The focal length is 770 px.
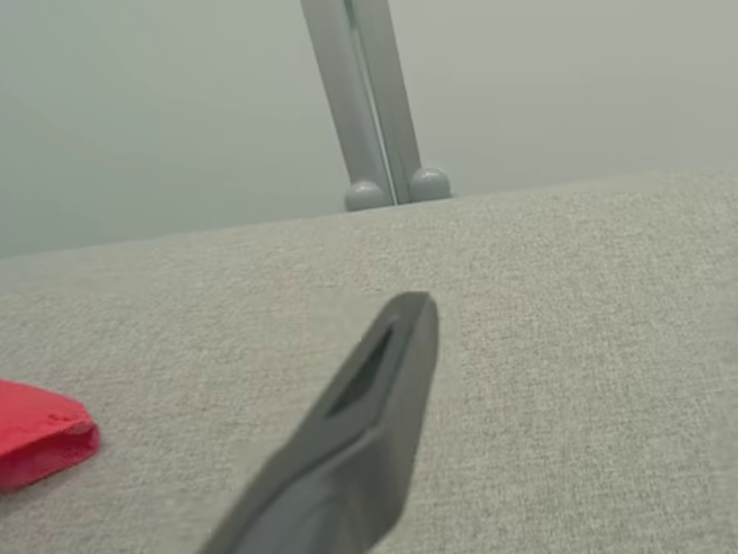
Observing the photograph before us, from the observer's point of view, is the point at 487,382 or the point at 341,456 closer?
the point at 341,456

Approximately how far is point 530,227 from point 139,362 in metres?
0.18

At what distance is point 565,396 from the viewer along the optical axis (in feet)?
0.88

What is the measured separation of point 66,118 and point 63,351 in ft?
1.31

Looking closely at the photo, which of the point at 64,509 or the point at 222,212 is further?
the point at 222,212

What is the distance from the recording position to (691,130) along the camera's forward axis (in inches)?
26.91

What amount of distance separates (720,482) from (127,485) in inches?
7.88

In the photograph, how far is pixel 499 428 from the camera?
10.37 inches

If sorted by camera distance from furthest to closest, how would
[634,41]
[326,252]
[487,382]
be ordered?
[634,41]
[326,252]
[487,382]

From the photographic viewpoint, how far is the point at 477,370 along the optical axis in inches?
11.50

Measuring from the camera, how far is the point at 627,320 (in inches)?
11.67

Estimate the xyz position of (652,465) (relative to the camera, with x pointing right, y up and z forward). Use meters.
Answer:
(0.089, -0.061, 0.233)

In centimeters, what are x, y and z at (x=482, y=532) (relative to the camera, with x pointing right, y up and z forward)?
(3.4, -7.7, 23.1)

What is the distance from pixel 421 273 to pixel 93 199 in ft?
1.60

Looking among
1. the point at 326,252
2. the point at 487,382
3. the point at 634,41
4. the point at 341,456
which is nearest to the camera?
the point at 341,456

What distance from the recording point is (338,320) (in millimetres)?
343

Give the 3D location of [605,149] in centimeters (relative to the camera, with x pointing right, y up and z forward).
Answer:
(22.3, 12.0, 70.2)

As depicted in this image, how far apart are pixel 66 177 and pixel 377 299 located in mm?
492

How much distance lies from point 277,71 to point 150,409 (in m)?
0.42

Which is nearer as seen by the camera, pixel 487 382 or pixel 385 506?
pixel 385 506

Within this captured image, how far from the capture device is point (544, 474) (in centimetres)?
24.2

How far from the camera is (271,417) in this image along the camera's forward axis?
300 millimetres

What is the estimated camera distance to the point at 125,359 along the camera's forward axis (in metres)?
0.36
